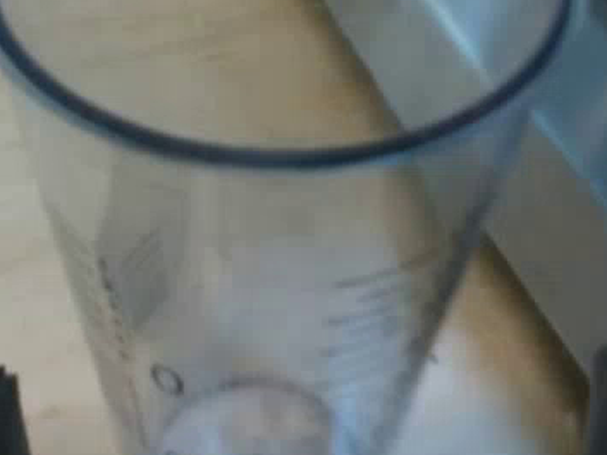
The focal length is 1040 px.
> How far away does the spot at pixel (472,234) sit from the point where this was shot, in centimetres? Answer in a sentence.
The distance between the lens and the spot at pixel (472,234) is 20.3 centimetres.
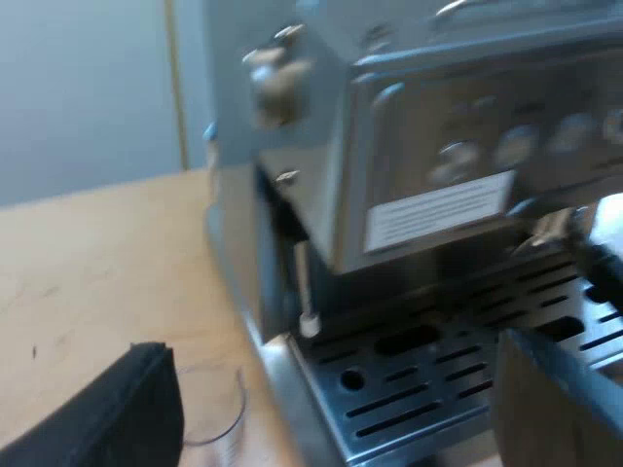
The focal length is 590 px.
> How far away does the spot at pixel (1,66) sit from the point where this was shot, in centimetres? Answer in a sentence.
The distance between the lens and the spot at pixel (1,66) is 95.2 centimetres.
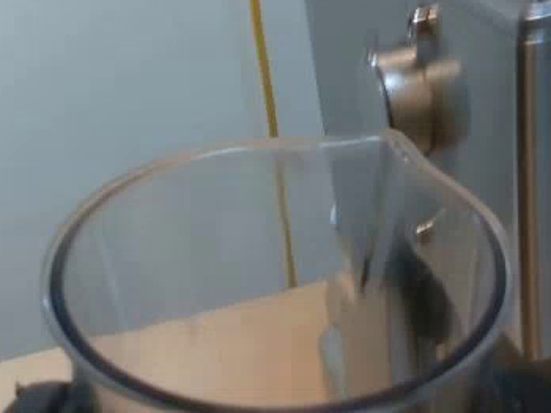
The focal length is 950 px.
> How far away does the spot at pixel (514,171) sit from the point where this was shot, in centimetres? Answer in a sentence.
The distance between the lens and the spot at pixel (514,171) is 25.2 centimetres.
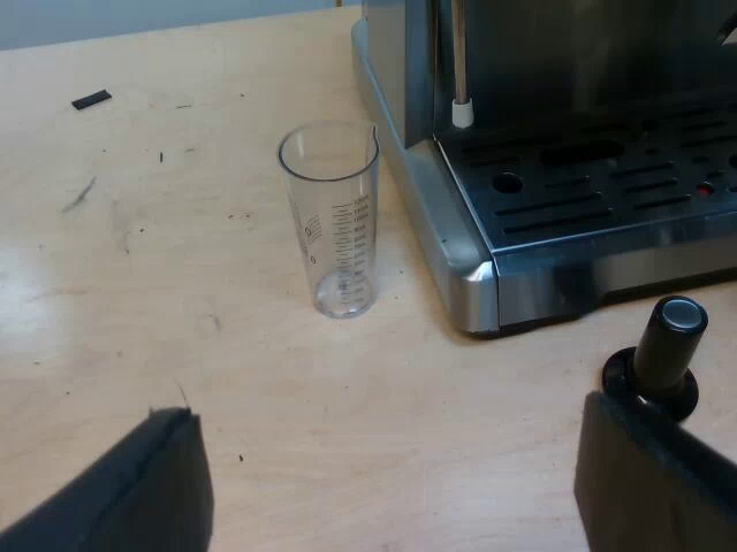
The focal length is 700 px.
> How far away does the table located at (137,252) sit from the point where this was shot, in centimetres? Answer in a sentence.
The distance between the lens and the table located at (137,252) is 47.1 centimetres.
